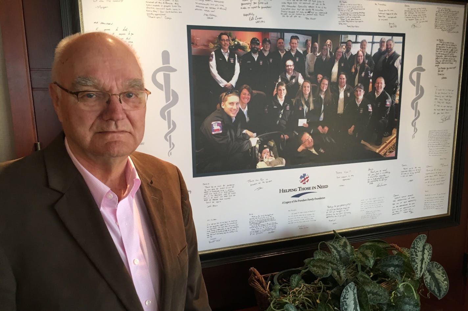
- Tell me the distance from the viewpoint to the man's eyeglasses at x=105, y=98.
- Roughly 24.9 inches.
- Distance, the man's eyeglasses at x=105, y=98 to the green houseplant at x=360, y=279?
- About 24.2 inches.
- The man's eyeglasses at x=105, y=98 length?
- Approximately 6.1 inches.
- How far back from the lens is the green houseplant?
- Maybe 31.6 inches.
